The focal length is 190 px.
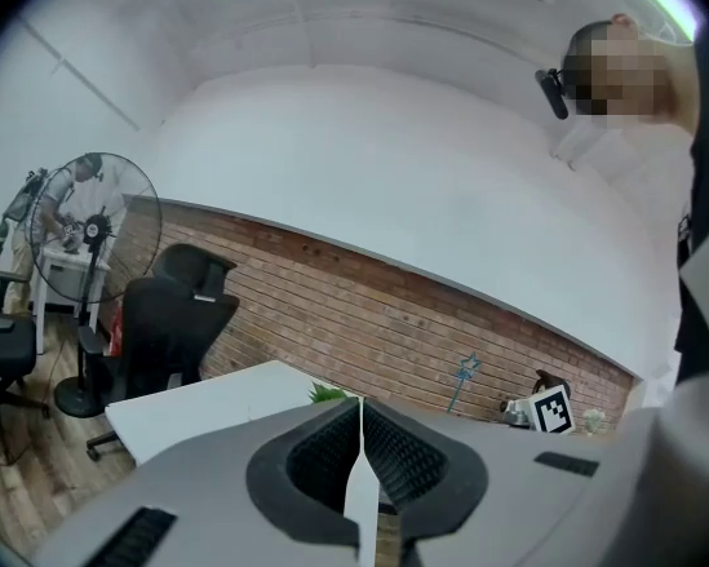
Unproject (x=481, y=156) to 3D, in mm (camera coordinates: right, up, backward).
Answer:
(754, 780, -955)

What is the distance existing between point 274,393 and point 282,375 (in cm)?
18.5

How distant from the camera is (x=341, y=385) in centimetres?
91.7

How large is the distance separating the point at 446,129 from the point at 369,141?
50.6cm

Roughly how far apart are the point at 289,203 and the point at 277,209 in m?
0.077

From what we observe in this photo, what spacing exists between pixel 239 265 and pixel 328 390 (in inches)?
37.04

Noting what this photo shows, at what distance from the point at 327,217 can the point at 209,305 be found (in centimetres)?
66.1

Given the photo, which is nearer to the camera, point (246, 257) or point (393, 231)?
point (393, 231)

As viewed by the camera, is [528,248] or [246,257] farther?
[246,257]

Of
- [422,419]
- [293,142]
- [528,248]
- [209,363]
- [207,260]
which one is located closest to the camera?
[422,419]

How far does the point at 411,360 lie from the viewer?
0.920 metres

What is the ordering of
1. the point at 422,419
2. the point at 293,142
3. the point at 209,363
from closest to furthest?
1. the point at 422,419
2. the point at 209,363
3. the point at 293,142

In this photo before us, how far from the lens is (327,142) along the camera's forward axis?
1042mm

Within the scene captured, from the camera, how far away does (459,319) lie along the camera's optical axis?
3.096 ft

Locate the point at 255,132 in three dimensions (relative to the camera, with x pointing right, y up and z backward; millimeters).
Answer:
(-702, 1090, -1131)

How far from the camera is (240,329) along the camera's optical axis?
1.004 meters

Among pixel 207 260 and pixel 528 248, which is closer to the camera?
pixel 207 260

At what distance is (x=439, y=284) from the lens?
984 millimetres

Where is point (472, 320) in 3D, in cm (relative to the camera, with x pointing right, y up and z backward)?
(63.0, -19.3, -93.8)

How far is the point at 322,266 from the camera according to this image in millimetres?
1041

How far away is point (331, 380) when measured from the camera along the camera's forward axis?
0.925 m

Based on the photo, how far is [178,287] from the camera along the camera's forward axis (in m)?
0.537

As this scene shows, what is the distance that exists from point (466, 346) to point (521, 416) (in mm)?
844
